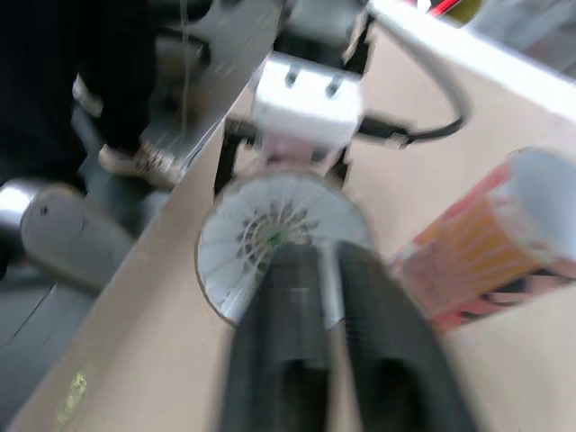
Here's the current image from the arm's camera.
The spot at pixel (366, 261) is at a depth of 3.2 inches.
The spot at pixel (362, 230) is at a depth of 5.7 inches.
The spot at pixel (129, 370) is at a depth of 7.9 inches.
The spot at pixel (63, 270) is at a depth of 14.7 inches.
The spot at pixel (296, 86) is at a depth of 6.1 inches.
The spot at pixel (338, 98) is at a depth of 6.1 inches.
